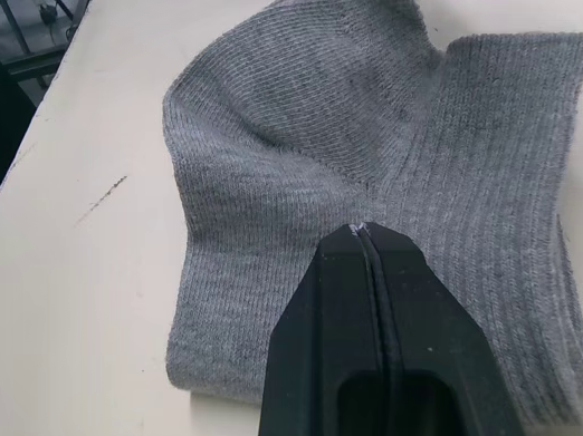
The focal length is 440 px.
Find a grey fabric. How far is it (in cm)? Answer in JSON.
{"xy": [322, 118], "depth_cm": 12.6}
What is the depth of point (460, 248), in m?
0.098
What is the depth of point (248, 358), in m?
0.094
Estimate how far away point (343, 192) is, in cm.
11.6
